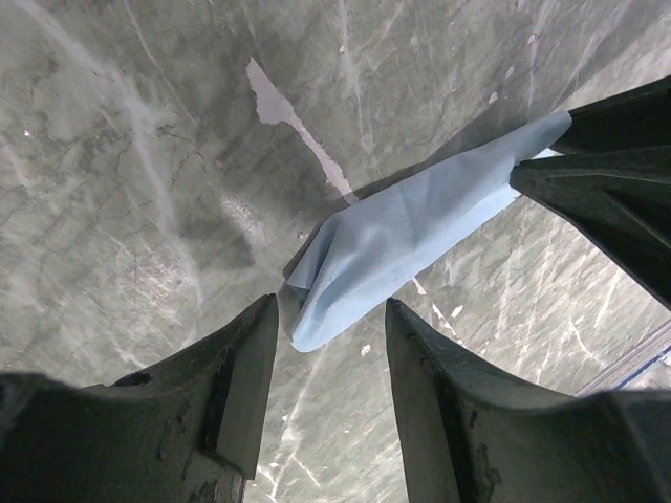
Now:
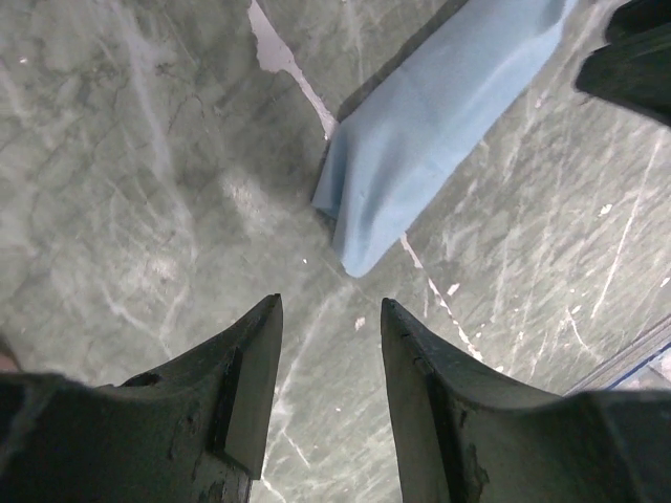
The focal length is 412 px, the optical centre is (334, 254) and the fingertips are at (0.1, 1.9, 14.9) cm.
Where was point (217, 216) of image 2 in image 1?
[222, 263]
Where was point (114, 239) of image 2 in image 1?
[121, 292]
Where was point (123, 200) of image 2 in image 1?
[128, 255]
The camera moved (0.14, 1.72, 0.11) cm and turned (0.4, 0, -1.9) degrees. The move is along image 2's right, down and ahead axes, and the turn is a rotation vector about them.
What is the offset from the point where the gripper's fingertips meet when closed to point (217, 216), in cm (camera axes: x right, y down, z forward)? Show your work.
Same point in image 1: (222, 263)
Lens distortion: small
With the camera's turn undone = (222, 263) rotated by (-0.4, 0, 1.9) degrees = (222, 262)
Disparity in y = 262 - 216 = 46 px
Pixels from centre = 262 - 254 = 8 px
Depth = (focal length · move down - pixels from centre · move ahead) / disparity = (412 · 1.72 - 8 · 0.11) / 46 = (708.64 - 0.88) / 46 = 707.76 / 46 = 15.4 cm
Right of the camera = (x - centre x) · depth / focal length = (217 - 334) · 15.4 / 412 = -4.4 cm
Down from the camera = (y - centre y) · depth / focal length = (216 - 254) · 15.4 / 412 = -1.4 cm
Offset = (right, down, depth) - fingertips = (-4.4, -1.4, 15.4) - (0.1, 1.9, 14.9) = (-4.5, -3.3, 0.5) cm
Would the fingertips close on that exact spot? no
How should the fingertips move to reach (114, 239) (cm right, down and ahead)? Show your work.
Same point in image 1: (121, 292)
Lens distortion: small
With the camera's turn undone = (121, 292) rotated by (-0.4, 0, 1.9) degrees = (120, 288)
Disparity in y = 288 - 239 = 49 px
Pixels from centre = 288 - 254 = 34 px
Depth = (focal length · move down - pixels from centre · move ahead) / disparity = (412 · 1.72 - 34 · 0.11) / 49 = (708.64 - 3.74) / 49 = 704.9 / 49 = 14.4 cm
Right of the camera = (x - centre x) · depth / focal length = (114 - 334) · 14.4 / 412 = -7.7 cm
Down from the camera = (y - centre y) · depth / focal length = (239 - 254) · 14.4 / 412 = -0.5 cm
Offset = (right, down, depth) - fingertips = (-7.7, -0.5, 14.4) - (0.1, 1.9, 14.9) = (-7.8, -2.4, -0.5) cm
Would the fingertips close on that exact spot? no
